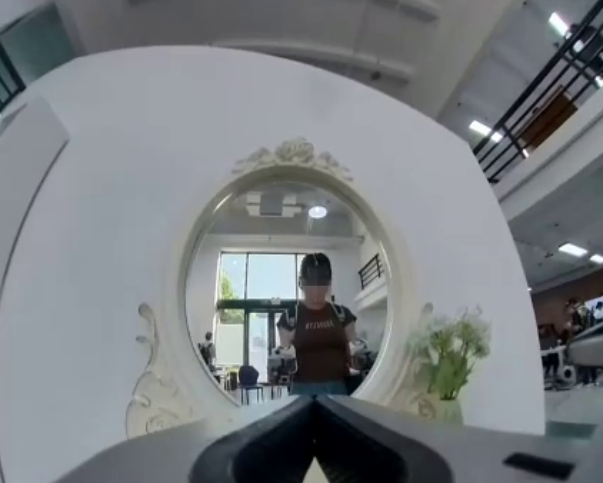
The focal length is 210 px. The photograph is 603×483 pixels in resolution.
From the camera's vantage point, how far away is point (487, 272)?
55.0cm

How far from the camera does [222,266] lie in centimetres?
46.6

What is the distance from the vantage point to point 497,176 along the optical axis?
2.506m

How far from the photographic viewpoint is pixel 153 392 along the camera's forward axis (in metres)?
0.284

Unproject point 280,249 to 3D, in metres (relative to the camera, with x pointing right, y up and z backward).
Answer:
(-0.049, -0.018, -0.512)

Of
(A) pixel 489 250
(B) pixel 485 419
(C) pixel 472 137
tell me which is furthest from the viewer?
(C) pixel 472 137

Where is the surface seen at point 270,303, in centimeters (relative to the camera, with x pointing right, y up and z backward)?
(-6.8, -13.3, -44.8)

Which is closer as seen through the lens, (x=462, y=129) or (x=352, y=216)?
(x=352, y=216)

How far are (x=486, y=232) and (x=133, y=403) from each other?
110.5cm

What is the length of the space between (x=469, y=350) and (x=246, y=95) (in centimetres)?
104.2

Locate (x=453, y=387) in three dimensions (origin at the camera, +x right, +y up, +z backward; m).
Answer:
(0.264, -0.240, -0.263)

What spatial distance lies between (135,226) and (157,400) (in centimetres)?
39.4

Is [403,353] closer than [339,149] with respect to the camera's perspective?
Yes

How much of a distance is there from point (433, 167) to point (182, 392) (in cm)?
100.3

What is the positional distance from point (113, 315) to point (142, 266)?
0.393 ft

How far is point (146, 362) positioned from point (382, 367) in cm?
45.8

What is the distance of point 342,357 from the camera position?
0.393 m

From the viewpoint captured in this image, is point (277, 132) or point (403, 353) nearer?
point (403, 353)

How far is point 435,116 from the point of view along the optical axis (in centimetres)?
352.2

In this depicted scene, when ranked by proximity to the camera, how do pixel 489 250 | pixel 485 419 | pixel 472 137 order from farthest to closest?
pixel 472 137 → pixel 489 250 → pixel 485 419

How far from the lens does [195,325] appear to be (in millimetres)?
377

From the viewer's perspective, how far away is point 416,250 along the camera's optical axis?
524 mm

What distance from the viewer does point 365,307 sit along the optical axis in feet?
1.486
